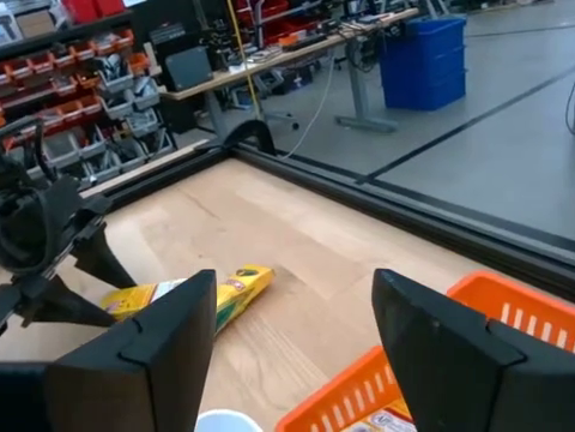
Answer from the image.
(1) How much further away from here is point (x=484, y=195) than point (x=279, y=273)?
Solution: 1.60 m
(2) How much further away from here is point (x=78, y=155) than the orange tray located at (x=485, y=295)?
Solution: 1.74 m
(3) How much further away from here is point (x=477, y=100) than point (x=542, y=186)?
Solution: 1.18 m
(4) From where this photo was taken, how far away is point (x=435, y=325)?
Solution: 0.08 m
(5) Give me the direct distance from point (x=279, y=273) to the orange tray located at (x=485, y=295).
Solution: 0.19 m
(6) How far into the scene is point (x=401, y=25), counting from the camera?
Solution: 2.91 m
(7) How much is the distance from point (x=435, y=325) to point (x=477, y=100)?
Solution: 3.46 m
